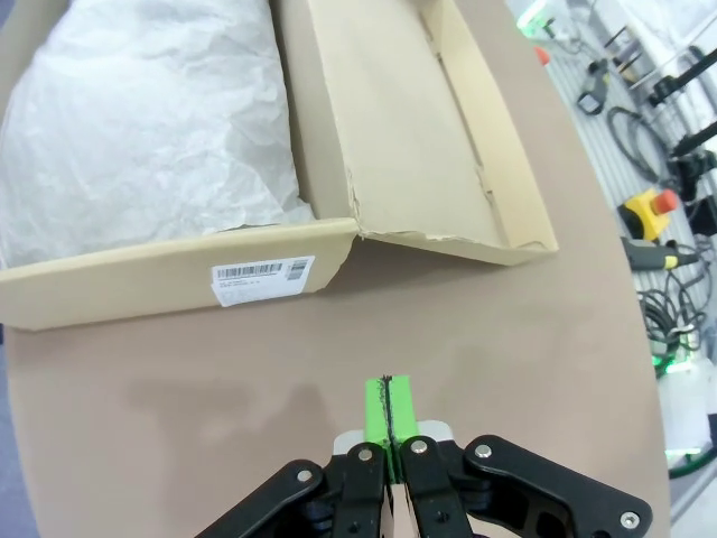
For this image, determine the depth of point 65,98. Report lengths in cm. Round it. 18 centimeters or so.
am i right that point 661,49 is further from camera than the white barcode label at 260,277 Yes
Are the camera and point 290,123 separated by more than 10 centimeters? Yes
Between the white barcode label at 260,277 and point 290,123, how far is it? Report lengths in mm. Roughly 143 millimeters in a straight line.
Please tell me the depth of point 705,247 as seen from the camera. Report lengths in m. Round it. It's roughly 0.72 meters from the lens.
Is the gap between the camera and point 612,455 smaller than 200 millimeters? No
